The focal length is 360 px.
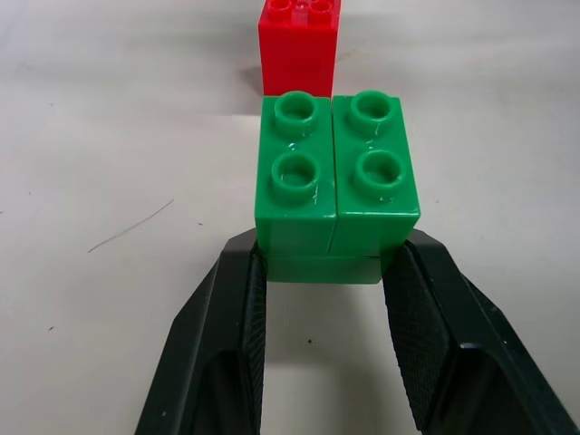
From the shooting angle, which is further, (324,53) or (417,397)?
(324,53)

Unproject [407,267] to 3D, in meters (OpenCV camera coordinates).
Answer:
(0.026, 0.011, 0.079)

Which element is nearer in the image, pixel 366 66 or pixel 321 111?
pixel 321 111

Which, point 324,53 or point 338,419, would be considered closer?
point 338,419

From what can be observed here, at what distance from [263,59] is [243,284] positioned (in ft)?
0.332

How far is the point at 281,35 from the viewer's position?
131 mm

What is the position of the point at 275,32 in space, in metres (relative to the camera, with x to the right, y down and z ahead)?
(-0.006, -0.069, 0.130)

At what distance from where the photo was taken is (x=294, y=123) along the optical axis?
0.262ft

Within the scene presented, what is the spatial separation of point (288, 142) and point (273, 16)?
0.073 m

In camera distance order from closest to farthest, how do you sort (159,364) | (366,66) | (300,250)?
(159,364) → (300,250) → (366,66)

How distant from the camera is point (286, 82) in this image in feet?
0.475

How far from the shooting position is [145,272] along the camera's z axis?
0.116 metres

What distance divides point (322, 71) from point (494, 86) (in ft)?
0.268

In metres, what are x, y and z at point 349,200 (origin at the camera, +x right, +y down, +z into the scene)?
(0.012, -0.004, 0.074)

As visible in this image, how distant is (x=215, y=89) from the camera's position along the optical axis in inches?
6.33

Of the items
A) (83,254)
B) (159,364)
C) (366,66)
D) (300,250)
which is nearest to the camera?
(159,364)

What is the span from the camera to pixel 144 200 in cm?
13.1

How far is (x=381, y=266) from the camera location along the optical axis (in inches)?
3.61

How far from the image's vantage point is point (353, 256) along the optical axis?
0.286ft

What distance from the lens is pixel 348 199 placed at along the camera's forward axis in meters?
0.074

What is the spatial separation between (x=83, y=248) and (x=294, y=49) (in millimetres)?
105

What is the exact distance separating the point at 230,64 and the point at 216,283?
0.426ft
